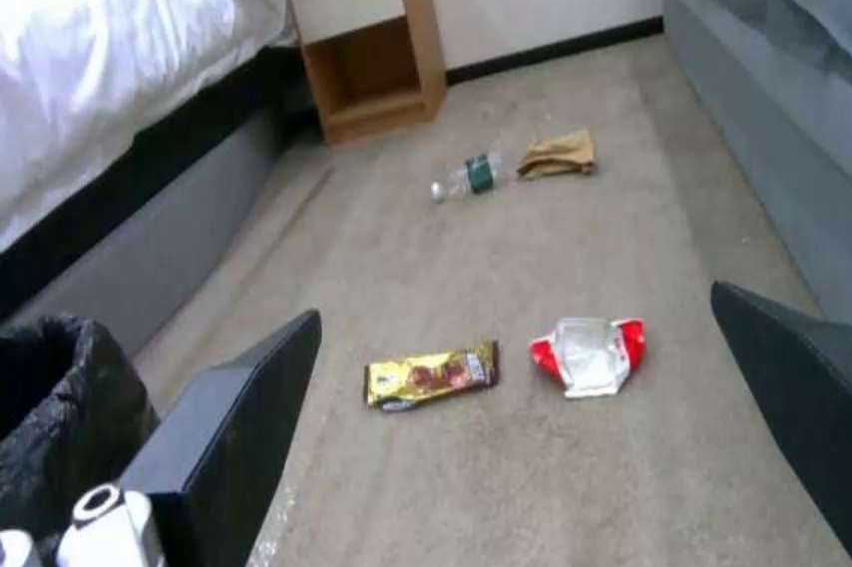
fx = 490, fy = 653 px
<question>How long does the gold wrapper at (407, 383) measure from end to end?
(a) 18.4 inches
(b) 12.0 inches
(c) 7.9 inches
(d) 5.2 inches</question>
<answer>(c) 7.9 inches</answer>
